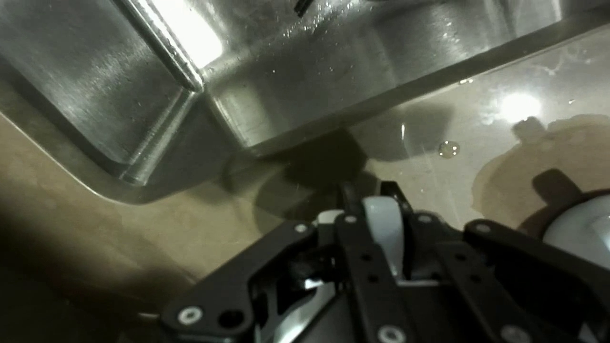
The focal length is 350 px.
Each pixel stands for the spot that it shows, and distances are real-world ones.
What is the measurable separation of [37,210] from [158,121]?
4.55 inches

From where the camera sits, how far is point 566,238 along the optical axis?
8.58 inches

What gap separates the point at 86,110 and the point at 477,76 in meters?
0.27

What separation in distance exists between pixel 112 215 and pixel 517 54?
0.28 meters

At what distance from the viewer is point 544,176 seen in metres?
0.21

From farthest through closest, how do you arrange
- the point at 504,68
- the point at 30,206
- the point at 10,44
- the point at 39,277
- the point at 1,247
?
the point at 39,277, the point at 1,247, the point at 30,206, the point at 10,44, the point at 504,68

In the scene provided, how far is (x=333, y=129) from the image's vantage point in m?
0.20

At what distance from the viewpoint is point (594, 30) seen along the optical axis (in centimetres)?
16.0

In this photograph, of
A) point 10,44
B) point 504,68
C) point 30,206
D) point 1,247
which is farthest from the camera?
point 1,247

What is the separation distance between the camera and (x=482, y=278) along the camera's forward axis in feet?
0.29

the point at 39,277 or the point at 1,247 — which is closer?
the point at 1,247

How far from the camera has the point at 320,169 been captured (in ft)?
0.72

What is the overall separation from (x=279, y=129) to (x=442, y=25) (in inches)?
7.66

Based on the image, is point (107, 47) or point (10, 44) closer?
point (10, 44)

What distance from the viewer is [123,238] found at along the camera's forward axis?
0.27 meters

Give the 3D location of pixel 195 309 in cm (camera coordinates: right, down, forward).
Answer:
(-2.7, 3.3, 8.4)

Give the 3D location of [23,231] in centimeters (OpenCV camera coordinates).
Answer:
(-22.1, 4.6, 27.2)

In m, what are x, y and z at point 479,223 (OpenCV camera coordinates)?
(0.060, 0.018, 0.123)

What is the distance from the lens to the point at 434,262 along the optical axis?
0.333 ft

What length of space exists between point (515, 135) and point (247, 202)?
170mm

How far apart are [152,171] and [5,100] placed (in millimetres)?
98

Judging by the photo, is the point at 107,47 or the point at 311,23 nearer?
the point at 107,47

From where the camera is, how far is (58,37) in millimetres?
262
